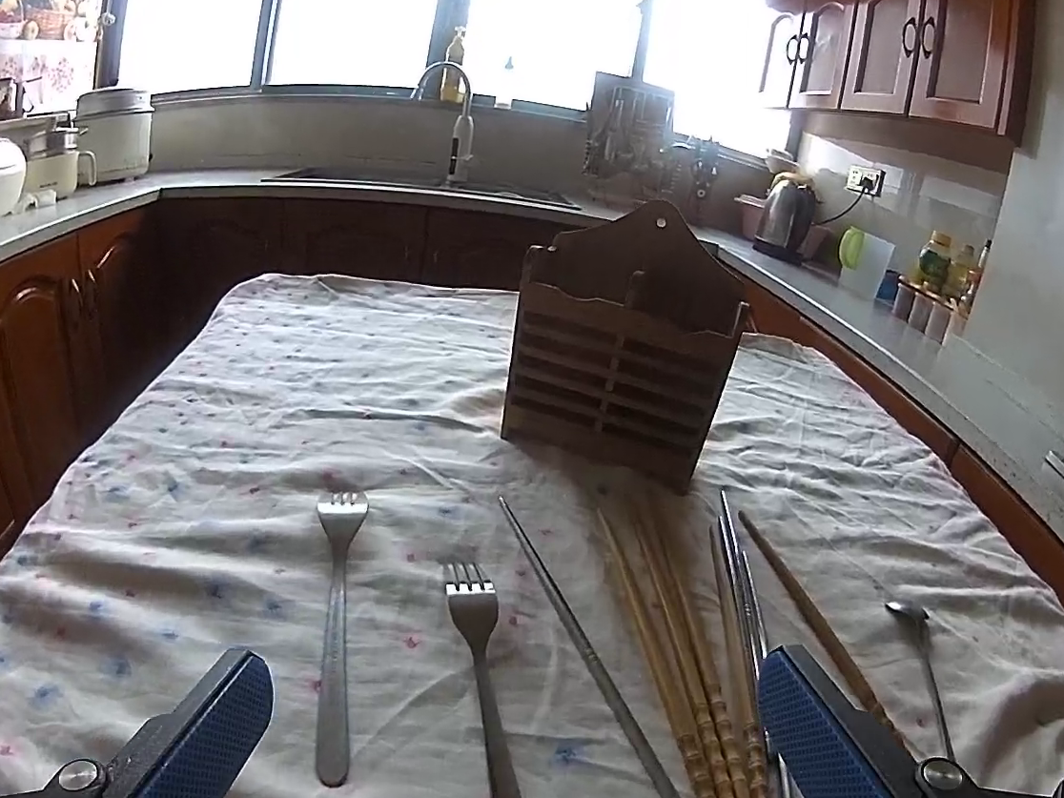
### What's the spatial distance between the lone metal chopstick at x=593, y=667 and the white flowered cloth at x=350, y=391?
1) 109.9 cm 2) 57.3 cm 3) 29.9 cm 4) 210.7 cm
3)

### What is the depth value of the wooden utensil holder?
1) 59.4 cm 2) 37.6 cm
2)

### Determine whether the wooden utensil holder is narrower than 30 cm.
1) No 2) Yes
2)

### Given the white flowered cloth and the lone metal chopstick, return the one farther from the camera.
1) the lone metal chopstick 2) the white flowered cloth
2)

